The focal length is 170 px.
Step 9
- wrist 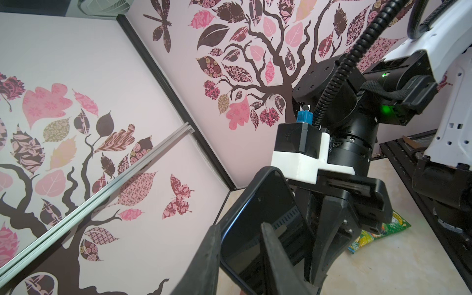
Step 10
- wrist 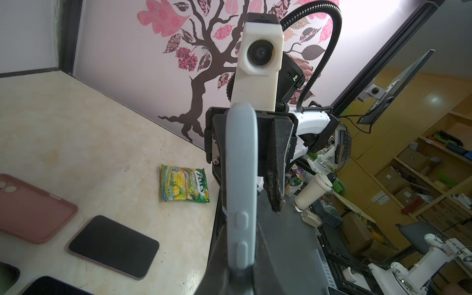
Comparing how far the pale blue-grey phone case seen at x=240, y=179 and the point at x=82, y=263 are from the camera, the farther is the point at x=82, y=263.
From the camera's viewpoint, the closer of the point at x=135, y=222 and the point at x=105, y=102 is the point at x=135, y=222.
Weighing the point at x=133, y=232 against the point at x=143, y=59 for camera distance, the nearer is the point at x=133, y=232.
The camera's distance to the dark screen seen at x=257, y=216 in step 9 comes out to 5 inches.
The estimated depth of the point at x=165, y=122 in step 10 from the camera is 30 inches.
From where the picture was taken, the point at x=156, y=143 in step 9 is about 28 inches away.
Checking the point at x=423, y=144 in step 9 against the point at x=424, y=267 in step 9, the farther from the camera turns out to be the point at x=423, y=144 in step 9.
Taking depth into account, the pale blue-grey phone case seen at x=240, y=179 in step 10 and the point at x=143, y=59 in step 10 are 30 inches apart.
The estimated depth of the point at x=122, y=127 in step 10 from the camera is 23 inches.
